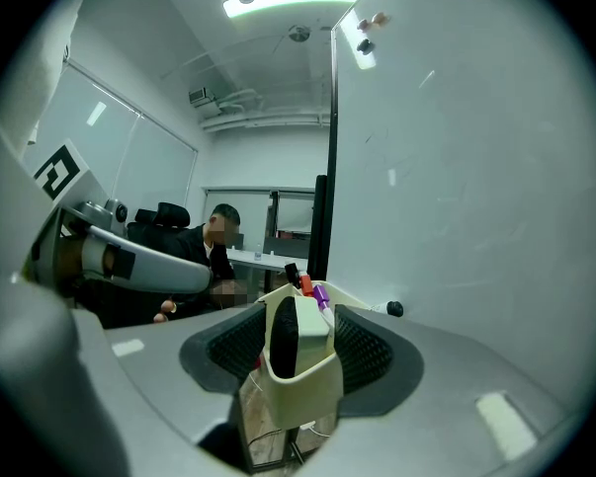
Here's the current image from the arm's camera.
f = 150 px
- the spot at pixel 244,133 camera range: 2.20 m.
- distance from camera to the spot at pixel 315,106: 1.66 m.
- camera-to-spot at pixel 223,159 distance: 2.26 m.
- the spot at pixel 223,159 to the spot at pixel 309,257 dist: 2.79 m.
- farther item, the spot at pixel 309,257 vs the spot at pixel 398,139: The spot at pixel 309,257.
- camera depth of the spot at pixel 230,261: 1.53 m.
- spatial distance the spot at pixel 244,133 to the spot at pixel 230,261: 2.18 m.
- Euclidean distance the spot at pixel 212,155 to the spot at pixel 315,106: 1.94 m.
